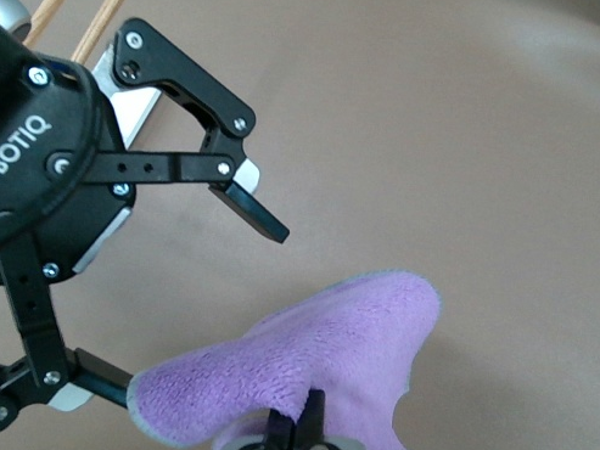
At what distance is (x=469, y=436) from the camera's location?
40.8 cm

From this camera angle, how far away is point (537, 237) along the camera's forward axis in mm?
441

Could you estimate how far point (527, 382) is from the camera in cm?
40.7

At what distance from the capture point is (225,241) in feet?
1.742

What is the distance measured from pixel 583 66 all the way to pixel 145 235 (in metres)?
0.514

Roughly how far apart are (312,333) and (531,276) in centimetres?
34.5

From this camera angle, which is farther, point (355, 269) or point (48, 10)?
point (48, 10)

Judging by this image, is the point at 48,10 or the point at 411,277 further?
the point at 48,10

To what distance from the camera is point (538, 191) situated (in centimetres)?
45.3

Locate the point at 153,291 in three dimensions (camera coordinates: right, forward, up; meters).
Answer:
(-0.163, 0.537, -0.075)

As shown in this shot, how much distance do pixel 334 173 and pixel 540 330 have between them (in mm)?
261

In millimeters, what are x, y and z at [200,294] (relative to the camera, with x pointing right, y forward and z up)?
(-108, 521, -77)

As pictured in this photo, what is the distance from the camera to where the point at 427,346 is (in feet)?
1.443

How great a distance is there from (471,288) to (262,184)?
25.3cm

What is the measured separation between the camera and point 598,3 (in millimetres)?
484

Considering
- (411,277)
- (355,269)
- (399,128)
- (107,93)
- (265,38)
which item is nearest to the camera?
(107,93)

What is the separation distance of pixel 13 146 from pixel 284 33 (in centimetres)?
49.9

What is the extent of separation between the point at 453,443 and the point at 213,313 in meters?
0.272

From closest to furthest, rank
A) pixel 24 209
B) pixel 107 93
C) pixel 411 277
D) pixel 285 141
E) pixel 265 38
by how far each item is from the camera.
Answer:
pixel 24 209, pixel 107 93, pixel 411 277, pixel 285 141, pixel 265 38

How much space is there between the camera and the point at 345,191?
0.509 meters

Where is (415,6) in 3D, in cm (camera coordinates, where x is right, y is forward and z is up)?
(13.6, 55.0, 25.6)

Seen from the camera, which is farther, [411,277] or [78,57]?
[78,57]

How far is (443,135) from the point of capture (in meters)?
0.496
